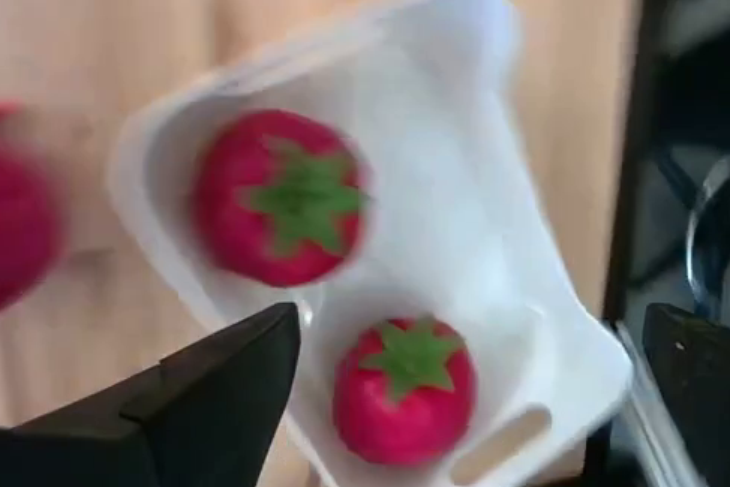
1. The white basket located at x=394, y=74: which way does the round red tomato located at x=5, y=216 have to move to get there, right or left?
right
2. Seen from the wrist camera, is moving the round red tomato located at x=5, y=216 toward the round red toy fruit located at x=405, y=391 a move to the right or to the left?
right
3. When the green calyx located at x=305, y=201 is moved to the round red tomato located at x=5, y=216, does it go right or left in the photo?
left
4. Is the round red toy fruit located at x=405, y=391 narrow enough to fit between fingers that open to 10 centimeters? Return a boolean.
True
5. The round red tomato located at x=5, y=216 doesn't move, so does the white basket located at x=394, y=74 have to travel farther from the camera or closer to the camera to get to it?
closer
